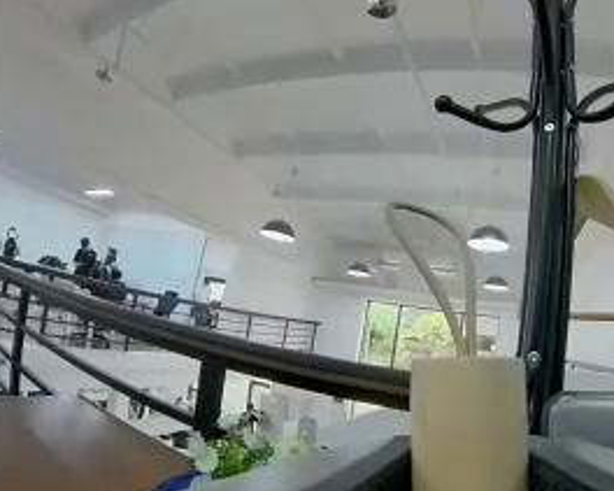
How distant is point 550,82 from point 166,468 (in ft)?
3.180

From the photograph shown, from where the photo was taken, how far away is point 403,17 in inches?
103.95

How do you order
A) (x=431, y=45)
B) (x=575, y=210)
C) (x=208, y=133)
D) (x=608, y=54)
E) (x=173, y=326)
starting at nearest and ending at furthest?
(x=575, y=210), (x=173, y=326), (x=608, y=54), (x=431, y=45), (x=208, y=133)

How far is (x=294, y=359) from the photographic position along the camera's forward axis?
793mm

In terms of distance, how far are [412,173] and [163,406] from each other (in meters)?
4.490

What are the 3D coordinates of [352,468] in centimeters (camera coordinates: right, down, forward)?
(0.8, 5.9, 8.5)

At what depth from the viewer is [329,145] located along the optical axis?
15.939 feet

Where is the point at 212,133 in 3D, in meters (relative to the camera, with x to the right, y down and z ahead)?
(-1.398, -1.577, 5.330)

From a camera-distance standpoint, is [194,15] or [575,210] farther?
[194,15]

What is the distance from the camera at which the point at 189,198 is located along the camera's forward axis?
536.8cm

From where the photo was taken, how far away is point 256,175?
19.773 ft

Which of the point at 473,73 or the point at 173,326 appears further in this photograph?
the point at 473,73

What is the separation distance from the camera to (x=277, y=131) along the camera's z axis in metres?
4.960

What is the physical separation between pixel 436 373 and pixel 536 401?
24.0 cm

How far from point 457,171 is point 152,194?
13.318ft

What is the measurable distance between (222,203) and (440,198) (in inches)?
131.06

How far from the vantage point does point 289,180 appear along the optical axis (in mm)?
5921

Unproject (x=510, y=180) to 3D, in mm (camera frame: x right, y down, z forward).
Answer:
(2602, -930, 4090)

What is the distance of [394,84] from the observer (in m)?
3.450

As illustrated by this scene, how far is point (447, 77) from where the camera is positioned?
122.21 inches

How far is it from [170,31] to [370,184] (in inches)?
130.65

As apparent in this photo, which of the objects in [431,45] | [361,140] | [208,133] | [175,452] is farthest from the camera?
[208,133]

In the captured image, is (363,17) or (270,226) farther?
(270,226)
